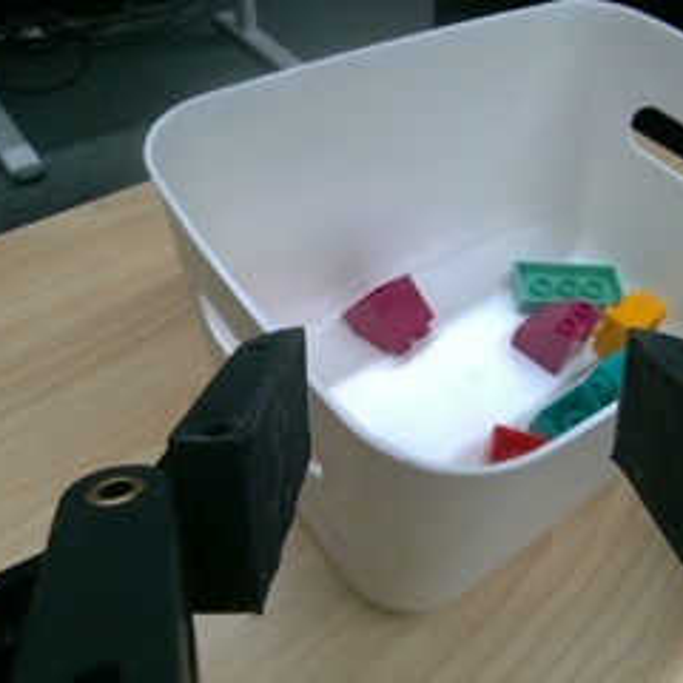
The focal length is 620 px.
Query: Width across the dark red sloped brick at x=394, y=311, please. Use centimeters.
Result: 4.0 cm
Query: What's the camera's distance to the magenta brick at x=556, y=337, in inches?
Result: 12.8 in
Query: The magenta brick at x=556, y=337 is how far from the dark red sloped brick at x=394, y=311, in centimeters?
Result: 8.6 cm
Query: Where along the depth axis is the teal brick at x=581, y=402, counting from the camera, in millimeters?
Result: 300 mm
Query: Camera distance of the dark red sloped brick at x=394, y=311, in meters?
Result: 0.330 m
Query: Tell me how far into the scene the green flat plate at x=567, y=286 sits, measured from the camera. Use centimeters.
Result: 37.4 cm
